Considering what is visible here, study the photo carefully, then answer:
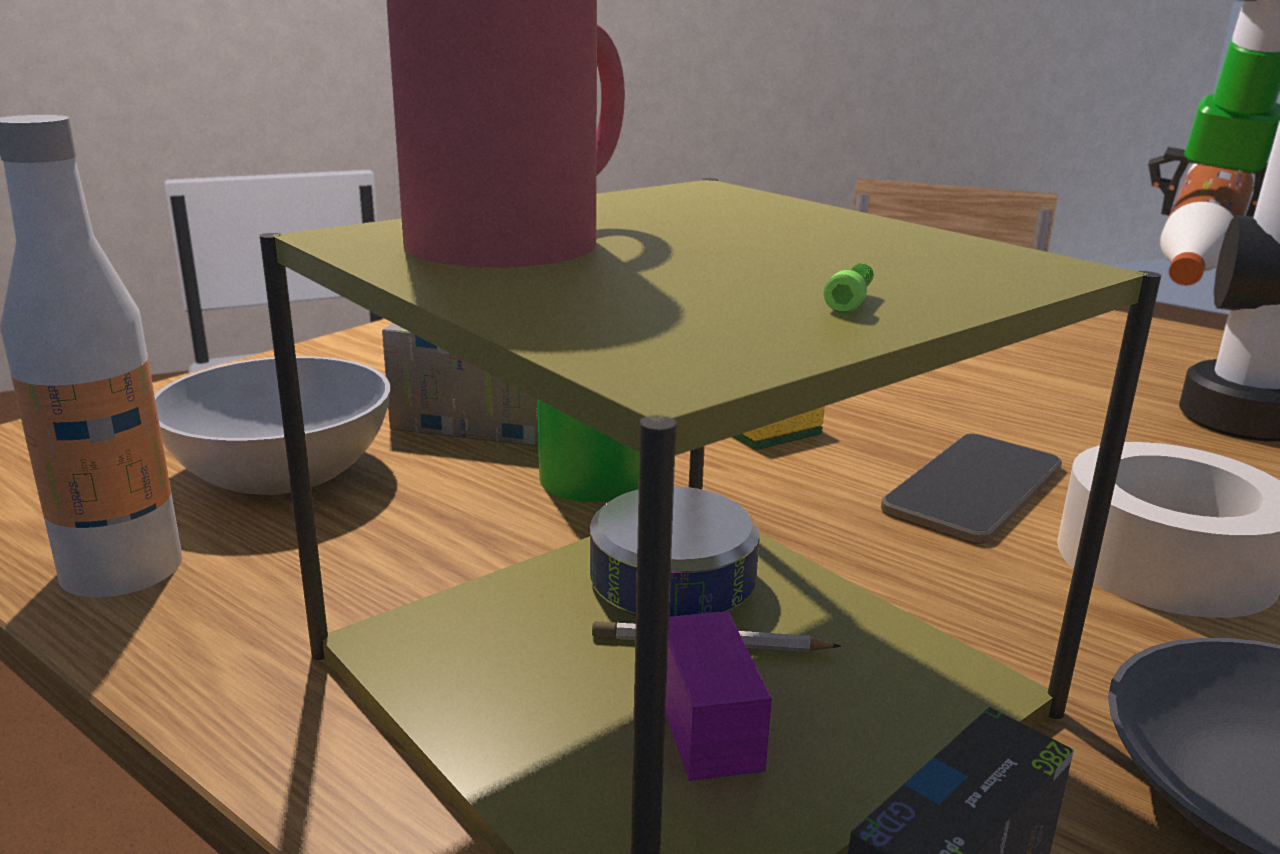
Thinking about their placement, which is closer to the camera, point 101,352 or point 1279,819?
point 1279,819

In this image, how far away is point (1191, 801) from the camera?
1.317 feet

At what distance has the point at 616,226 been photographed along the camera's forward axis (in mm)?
437

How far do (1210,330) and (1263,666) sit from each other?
630 mm

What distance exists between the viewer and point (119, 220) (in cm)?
327.4

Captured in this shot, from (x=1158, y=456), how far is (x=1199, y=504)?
0.119 ft

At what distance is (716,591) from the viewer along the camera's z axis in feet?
1.616

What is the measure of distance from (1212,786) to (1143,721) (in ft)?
0.109

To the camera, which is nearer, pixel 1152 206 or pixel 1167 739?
pixel 1167 739

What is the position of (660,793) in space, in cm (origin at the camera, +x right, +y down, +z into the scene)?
(0.6, 10.0, 28.2)

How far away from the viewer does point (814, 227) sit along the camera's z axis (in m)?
0.443

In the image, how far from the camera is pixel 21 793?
169.6cm

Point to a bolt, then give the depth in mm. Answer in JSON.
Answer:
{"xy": [848, 288], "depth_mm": 326}

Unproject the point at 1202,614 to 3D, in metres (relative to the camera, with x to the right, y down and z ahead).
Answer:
(0.287, 0.096, 0.531)

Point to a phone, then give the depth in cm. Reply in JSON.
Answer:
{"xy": [972, 487], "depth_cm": 64.6}

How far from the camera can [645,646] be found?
262 millimetres

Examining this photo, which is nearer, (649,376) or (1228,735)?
(649,376)

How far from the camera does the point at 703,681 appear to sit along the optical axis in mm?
398

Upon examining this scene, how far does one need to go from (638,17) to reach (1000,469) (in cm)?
341.1
